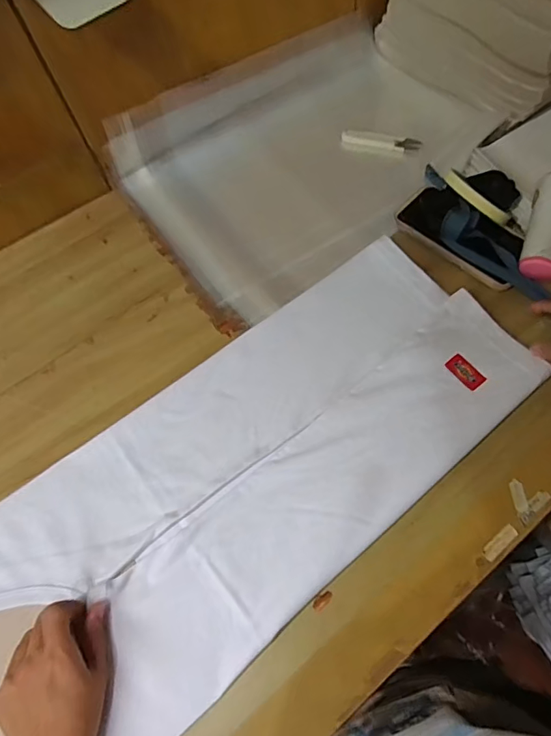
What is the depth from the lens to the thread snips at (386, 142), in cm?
61.9
